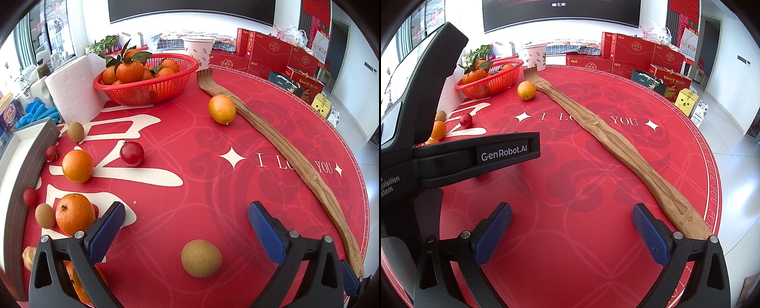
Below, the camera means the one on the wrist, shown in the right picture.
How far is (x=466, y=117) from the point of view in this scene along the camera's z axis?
0.18m

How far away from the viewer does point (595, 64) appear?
43.69 inches

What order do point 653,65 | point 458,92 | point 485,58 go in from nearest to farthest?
point 458,92 < point 653,65 < point 485,58

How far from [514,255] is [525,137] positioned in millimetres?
88

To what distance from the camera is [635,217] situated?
0.10 m

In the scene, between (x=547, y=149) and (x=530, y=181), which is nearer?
(x=530, y=181)

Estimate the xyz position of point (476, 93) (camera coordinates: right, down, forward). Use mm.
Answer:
(-196, -141, 227)

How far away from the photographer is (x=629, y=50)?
3.095 ft

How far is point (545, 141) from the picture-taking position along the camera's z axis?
0.542 ft

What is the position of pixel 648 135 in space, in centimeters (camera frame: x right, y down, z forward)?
(10.3, -3.6, 17.5)

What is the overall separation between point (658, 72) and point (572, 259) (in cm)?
143.4

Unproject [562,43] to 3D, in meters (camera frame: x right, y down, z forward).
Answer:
(-0.097, -1.195, 1.107)

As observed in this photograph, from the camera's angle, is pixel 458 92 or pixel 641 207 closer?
pixel 641 207

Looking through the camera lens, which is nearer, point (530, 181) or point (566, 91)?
point (530, 181)

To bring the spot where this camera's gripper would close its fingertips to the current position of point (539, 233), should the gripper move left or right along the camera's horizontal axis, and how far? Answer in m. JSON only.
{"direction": "left", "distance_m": 0.026}

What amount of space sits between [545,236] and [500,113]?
0.647 ft

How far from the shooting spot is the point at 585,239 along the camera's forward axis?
0.10 meters

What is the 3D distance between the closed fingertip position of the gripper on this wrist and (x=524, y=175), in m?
0.05

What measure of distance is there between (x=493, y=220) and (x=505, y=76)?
267 millimetres

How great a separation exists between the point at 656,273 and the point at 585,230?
73 mm

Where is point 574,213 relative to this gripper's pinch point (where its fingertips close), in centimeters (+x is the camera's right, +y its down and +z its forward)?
(0.0, 0.5, -1.6)

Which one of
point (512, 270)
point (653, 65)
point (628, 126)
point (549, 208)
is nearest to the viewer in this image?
point (512, 270)

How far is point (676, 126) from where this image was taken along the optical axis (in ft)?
0.64

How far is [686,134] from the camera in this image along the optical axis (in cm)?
18.5

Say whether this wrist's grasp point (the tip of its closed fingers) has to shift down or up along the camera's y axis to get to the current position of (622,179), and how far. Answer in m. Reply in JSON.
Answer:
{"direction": "up", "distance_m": 0.019}

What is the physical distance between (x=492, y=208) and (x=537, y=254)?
0.06 meters

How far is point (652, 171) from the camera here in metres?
0.13
